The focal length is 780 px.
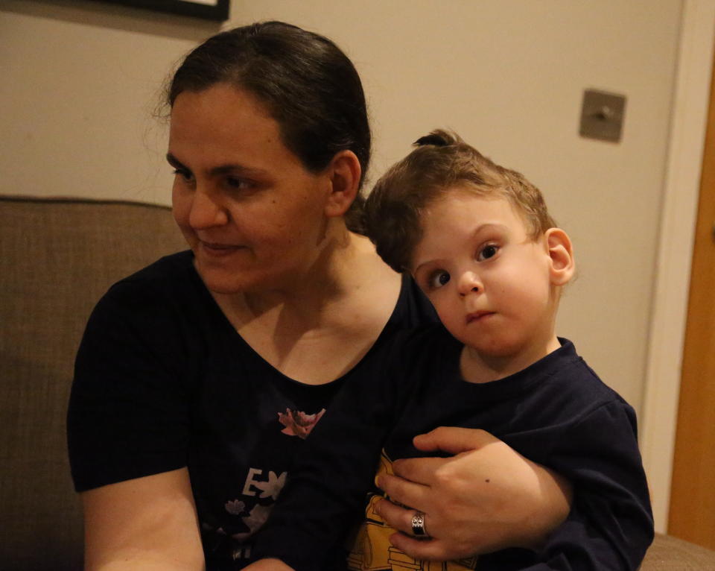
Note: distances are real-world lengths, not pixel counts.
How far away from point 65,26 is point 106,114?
0.18 metres

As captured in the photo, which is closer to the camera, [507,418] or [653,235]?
[507,418]

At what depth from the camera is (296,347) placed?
115cm

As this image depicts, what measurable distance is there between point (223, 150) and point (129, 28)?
2.53 feet

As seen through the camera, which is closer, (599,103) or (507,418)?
(507,418)

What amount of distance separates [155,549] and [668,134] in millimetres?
1754

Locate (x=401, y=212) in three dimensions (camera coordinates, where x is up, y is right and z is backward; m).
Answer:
(0.09, 0.06, -1.01)

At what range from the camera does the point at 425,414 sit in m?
1.02

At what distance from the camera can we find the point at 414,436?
40.7 inches

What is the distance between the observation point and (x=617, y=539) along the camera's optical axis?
2.91ft

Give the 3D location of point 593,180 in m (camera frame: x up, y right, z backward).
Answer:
(0.28, 0.63, -2.07)

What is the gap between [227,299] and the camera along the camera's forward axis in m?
1.14

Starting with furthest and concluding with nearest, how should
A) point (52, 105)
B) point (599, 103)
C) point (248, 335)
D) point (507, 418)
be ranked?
point (599, 103) > point (52, 105) > point (248, 335) > point (507, 418)

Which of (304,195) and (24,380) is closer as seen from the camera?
(304,195)

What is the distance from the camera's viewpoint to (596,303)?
2113mm

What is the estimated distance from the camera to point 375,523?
1.04 meters

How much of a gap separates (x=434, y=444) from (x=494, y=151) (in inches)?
45.3

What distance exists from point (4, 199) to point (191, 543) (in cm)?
69

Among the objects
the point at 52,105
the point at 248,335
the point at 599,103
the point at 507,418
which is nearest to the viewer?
the point at 507,418

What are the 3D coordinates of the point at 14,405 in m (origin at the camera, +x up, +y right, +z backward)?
(-0.19, -0.56, -1.26)

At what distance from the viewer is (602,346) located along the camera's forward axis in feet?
7.02

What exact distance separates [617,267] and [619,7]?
27.1 inches

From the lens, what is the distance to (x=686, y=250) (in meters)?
2.16
